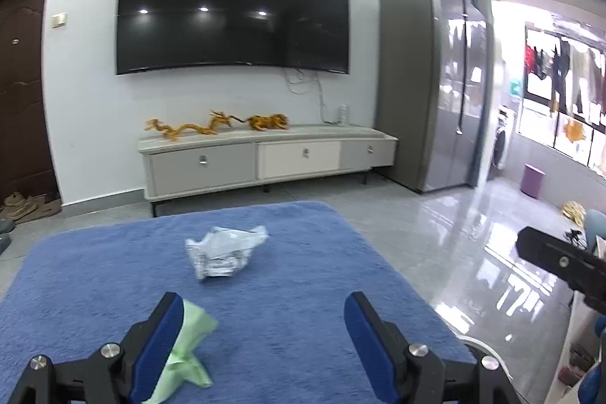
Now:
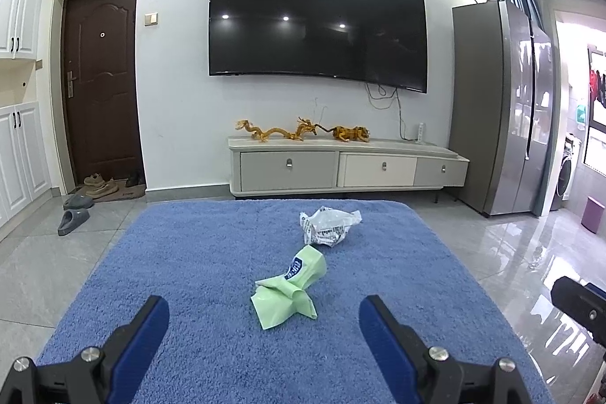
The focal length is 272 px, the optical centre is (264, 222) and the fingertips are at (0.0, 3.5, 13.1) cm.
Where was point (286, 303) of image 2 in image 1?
[167, 375]
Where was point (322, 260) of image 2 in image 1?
[204, 315]
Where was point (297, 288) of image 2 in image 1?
[176, 359]
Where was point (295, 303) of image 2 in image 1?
[178, 373]
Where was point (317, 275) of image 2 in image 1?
[203, 334]
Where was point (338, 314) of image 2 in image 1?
[238, 377]
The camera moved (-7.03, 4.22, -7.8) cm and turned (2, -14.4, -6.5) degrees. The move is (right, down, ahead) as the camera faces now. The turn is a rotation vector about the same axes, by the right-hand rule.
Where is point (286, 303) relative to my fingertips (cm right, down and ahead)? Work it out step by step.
Match in image 1: (167, 375)
Lens distortion: too large to triangulate
Estimated depth ≈ 28.3 cm
Right of the camera ≈ 2.3 cm
Down from the camera ≈ 8.6 cm
Offset = (right, down, depth) − fingertips = (2.3, 8.6, 28.3) − (0.0, 3.5, 13.1) = (2.3, 5.1, 15.2) cm
Would the fingertips close on that exact spot? no
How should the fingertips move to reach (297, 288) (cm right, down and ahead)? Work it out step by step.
Match in image 1: (176, 359)
Lens distortion: too large to triangulate
Estimated depth ≈ 28.0 cm
Right of the camera ≈ 3.4 cm
Down from the camera ≈ 7.0 cm
Offset = (right, down, depth) − fingertips = (3.4, 7.0, 28.0) − (0.0, 3.5, 13.1) = (3.4, 3.5, 14.9) cm
Would the fingertips close on that exact spot? no
